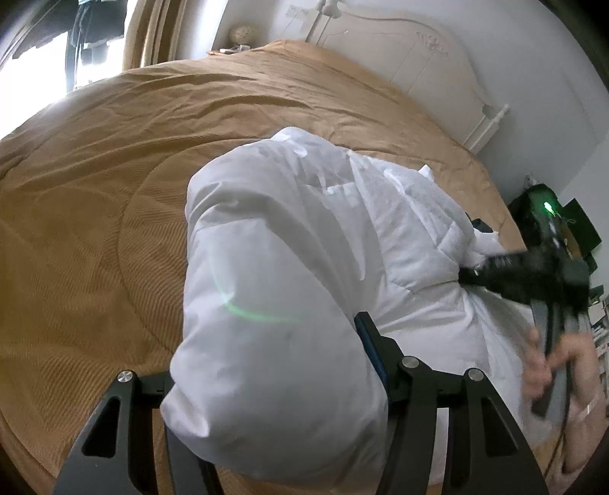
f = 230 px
(1) Point <362, 144>: more than 200 mm from the lens or not?
Solution: Yes
(2) Could you estimate how far point <341, 323> is from the camera in millimeters? A rough figure will do.
Solution: 86 mm
(3) Need the closer of point <376, 112> and point <348, 419> to the camera.
Solution: Point <348, 419>
(4) depth of point <259, 345>
In millimeters, please. A rough figure will do.
Solution: 66 mm
(5) Depth check: which is nearer the camera, point <205, 71> or point <265, 125>?
Solution: Point <265, 125>
(6) Using depth, how far is point <265, 125> from point <341, 323> in millimeters? A rough figure will do.
Solution: 287 mm
